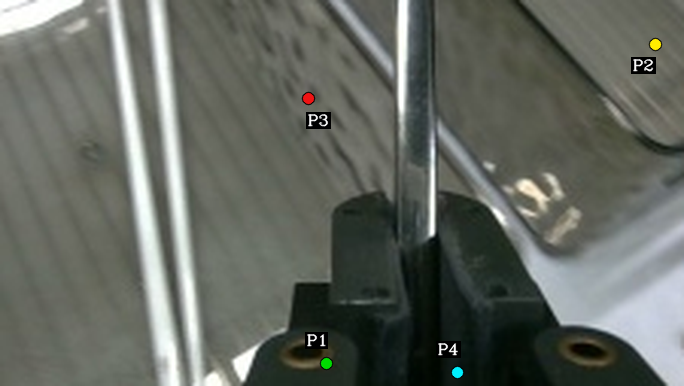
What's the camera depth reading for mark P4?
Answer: Around 8.2 centimetres.
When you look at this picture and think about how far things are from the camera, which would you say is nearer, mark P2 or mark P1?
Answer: Mark P1.
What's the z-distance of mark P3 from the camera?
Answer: Around 23.9 centimetres.
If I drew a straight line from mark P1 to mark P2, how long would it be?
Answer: Around 29.5 centimetres.
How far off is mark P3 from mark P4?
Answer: Around 16.8 centimetres.
